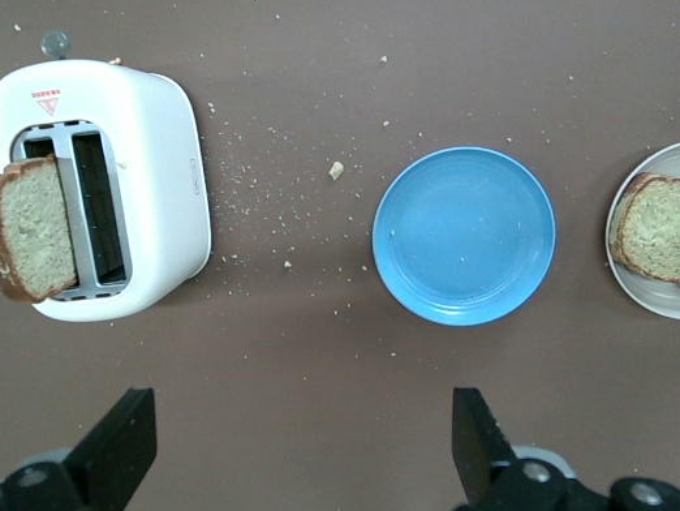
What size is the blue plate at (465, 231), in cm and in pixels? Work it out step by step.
Real span ≈ 19.7 cm
Opposite edges: (373, 236), (554, 236)
Span in pixels = 554 − 373 = 181 px
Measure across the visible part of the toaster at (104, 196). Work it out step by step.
Real span ≈ 21.2 cm
Opposite edges: (78, 61), (128, 314)
Span in pixels = √((128 − 78)² + (314 − 61)²) = 258 px
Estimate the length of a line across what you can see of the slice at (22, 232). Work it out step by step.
Real span ≈ 10.6 cm
Opposite edges: (11, 163), (34, 302)
Span in pixels = √((34 − 11)² + (302 − 163)²) = 141 px
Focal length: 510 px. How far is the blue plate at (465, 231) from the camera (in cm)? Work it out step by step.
Distance = focal length × real span ÷ span in pixels = 510 × 19.7 ÷ 181 = 55.5 cm
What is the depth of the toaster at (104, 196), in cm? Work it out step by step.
Distance = focal length × real span ÷ span in pixels = 510 × 21.2 ÷ 258 = 41.9 cm
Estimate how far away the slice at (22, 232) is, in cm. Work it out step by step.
Distance = focal length × real span ÷ span in pixels = 510 × 10.6 ÷ 141 = 38.3 cm
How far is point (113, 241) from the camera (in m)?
0.434
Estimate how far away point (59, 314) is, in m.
0.429
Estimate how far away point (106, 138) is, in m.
0.408
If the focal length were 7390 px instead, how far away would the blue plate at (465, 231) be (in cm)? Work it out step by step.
Distance = focal length × real span ÷ span in pixels = 7390 × 19.7 ÷ 181 = 804.3 cm
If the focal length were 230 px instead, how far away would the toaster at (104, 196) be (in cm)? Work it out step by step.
Distance = focal length × real span ÷ span in pixels = 230 × 21.2 ÷ 258 = 18.9 cm
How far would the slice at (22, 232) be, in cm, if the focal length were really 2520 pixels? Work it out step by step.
Distance = focal length × real span ÷ span in pixels = 2520 × 10.6 ÷ 141 = 189.4 cm
